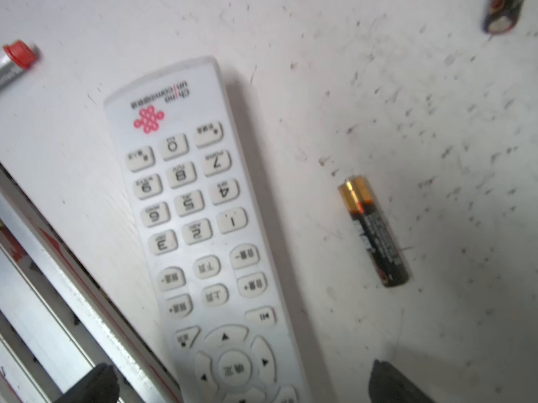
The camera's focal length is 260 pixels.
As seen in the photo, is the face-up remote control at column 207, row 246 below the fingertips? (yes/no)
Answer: No.
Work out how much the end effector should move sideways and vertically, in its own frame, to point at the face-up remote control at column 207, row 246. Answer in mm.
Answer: It's 13 mm to the left and 35 mm up.
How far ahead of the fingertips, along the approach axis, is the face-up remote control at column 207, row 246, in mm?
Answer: 26 mm ahead.
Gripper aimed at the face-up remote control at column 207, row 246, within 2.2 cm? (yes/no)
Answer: No
